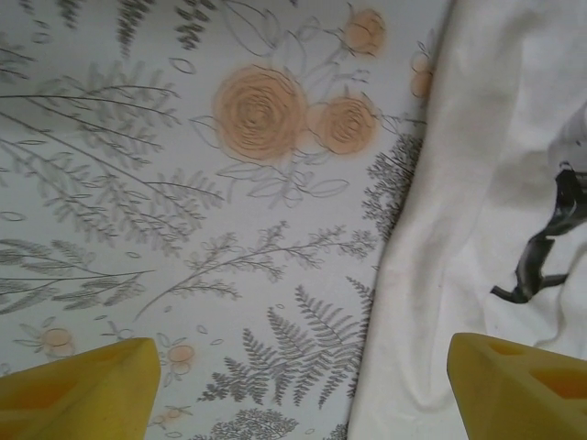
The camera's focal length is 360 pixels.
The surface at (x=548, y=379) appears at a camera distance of 70 mm.
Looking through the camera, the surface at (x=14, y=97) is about 126 mm away.
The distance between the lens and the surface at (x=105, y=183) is 146 mm.
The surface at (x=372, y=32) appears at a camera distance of 154 mm.
